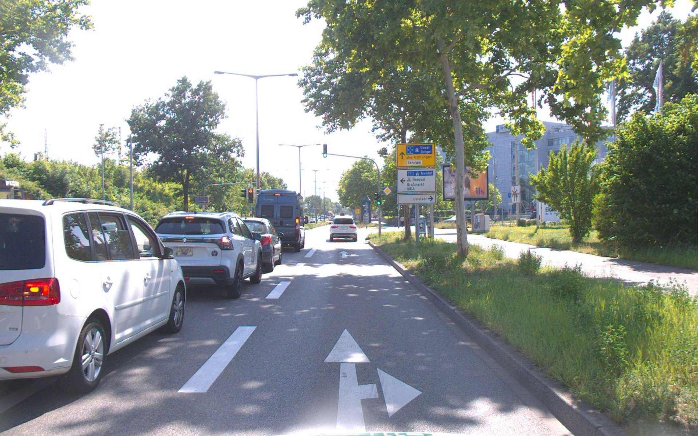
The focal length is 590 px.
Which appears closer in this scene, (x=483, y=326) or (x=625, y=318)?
(x=625, y=318)

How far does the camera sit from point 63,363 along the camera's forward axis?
4651mm

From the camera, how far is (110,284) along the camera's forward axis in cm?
549

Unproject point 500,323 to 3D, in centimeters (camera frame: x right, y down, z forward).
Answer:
(179, 127, 718)

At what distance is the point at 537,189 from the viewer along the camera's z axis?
29570 millimetres

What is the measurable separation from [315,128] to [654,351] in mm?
27405

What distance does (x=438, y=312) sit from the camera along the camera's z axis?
31.7 feet

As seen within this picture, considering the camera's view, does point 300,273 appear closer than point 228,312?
No

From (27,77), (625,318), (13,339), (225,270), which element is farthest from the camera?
(27,77)

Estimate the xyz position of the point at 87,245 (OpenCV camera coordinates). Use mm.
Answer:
(-2419, 271, 5321)

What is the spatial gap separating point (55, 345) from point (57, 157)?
62.4 metres

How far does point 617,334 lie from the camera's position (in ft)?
19.7

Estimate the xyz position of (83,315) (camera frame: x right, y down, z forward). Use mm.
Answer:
(-2253, 797, 4874)

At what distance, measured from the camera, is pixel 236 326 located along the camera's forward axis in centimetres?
814

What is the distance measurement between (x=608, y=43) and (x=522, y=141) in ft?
50.9

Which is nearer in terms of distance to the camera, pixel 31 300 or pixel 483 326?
pixel 31 300

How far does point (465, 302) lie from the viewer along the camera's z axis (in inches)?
362

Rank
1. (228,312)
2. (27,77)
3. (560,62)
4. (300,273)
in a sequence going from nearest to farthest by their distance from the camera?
(560,62) → (228,312) → (300,273) → (27,77)

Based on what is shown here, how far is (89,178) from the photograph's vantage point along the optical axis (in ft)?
201

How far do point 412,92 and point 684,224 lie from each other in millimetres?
13319

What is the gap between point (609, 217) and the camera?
23.1 metres

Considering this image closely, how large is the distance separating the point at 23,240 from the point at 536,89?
662 inches

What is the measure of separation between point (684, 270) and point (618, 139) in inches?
237
